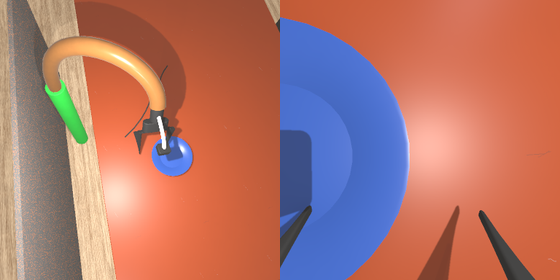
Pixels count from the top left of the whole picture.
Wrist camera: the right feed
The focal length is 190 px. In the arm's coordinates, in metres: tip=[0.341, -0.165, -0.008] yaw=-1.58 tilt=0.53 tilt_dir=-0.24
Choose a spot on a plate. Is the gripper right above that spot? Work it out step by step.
Plate: pixel (294, 156)
Spot straight below the gripper: (393, 204)
Error right in the image ≈ -0.067 m
Error up in the image ≈ 0.032 m
Image right, in the arm's axes = (cos(yaw), sin(yaw)) = (cos(-1.58), sin(-1.58)) = (-0.009, -1.000)
Image up, in the arm's axes = (-sin(yaw), cos(yaw)) = (1.000, -0.009)
Move = error right · image right + error up · image up = -0.067 · (-0.009, -1.000) + 0.032 · (1.000, -0.009) = (0.033, 0.067) m
Goal = tip + move = (0.341, -0.165) + (0.033, 0.067) = (0.374, -0.098) m
Length of the move = √(0.033² + 0.067²) = 0.075 m
Lined up (within 0.02 m)? 0.075 ≥ 0.02, so no
